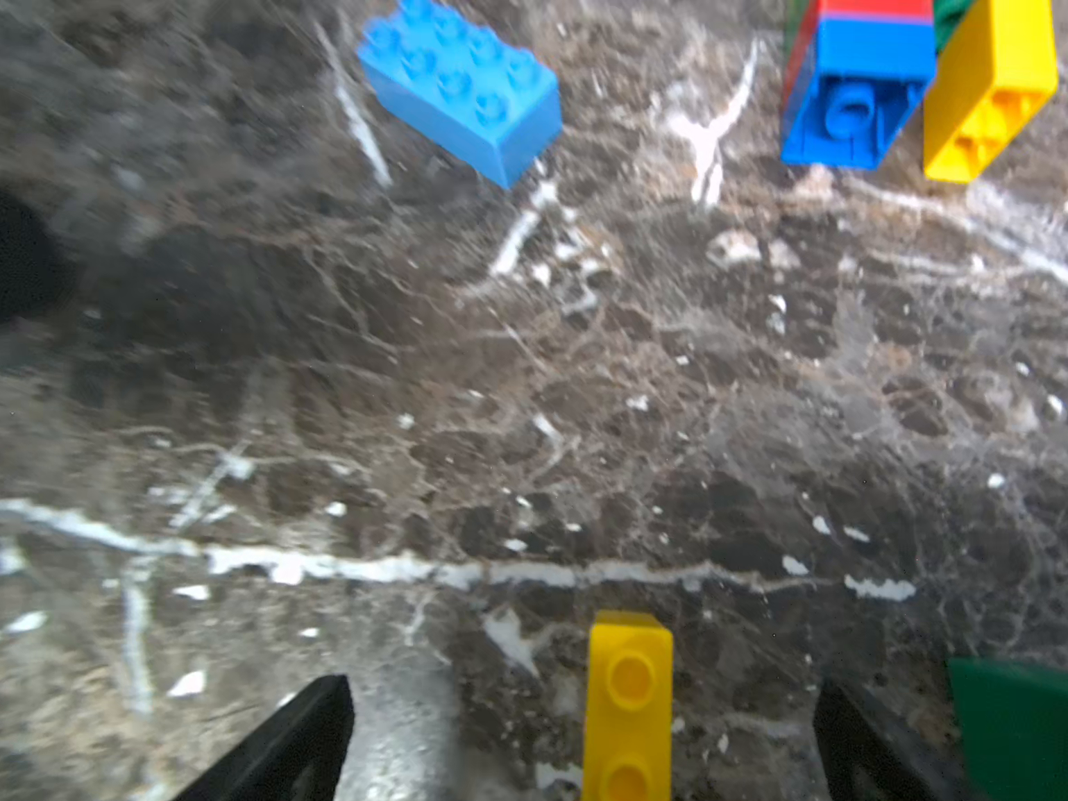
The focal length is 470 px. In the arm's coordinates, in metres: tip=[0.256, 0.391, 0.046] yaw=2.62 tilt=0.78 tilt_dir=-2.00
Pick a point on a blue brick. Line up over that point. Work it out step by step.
Blue brick: at (473, 91)
Where the gripper would land: (582, 694)
Gap right in the picture ≈ -0.038 m
Gap up in the picture ≈ 0.162 m
Picture right, in the arm's axes = (cos(yaw), sin(yaw)) = (cos(2.62), sin(2.62)) = (-0.867, 0.498)
Picture up, in the arm's axes = (-sin(yaw), cos(yaw)) = (-0.498, -0.867)
Move = gap right · picture right + gap up · picture up = -0.038 · (-0.867, 0.498) + 0.162 · (-0.498, -0.867) = (-0.048, -0.159) m
Target = tip + move = (0.256, 0.391) + (-0.048, -0.159) = (0.208, 0.232) m
Length of the move = √((-0.048)² + (-0.159)²) = 0.166 m
Lined up before the move (within 0.02 m)? 0.166 ≥ 0.02, so no
